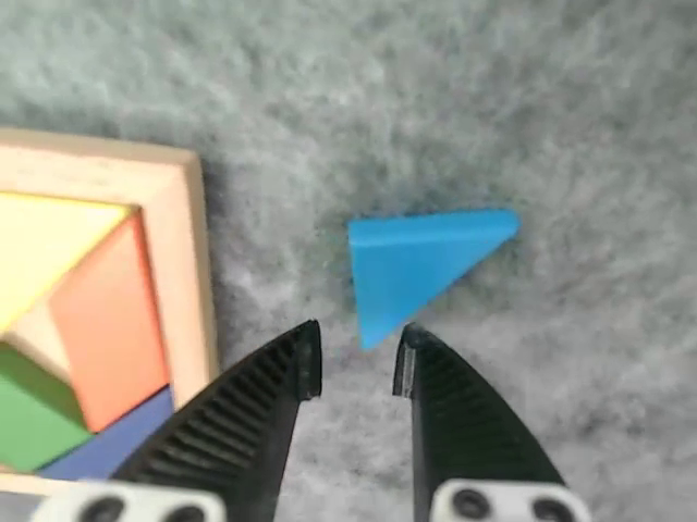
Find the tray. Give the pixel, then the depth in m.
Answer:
(183, 273), 0.109 m

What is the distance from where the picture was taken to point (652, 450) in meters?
0.149

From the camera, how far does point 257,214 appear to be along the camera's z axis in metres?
0.111

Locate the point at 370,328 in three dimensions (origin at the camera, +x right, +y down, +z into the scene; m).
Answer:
(0.003, 0.016, 0.117)

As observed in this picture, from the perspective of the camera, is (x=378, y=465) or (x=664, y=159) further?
(x=378, y=465)

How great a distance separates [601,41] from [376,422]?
11.3cm

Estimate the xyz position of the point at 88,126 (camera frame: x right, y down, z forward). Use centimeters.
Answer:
(-5.5, -2.8, 10.1)

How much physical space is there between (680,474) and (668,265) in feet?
0.274

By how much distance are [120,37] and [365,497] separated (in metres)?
0.153

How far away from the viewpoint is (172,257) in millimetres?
107

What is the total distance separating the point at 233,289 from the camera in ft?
0.403

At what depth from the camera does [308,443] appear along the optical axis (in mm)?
155

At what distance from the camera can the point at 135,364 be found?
0.125 metres

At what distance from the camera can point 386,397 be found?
0.468 ft

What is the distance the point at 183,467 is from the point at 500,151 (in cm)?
8.3

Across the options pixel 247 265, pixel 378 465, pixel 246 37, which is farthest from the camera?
pixel 378 465

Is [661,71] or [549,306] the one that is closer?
[661,71]

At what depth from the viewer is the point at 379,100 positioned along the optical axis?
9.6cm

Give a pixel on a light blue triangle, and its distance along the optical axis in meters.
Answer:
(416, 264), 0.105 meters
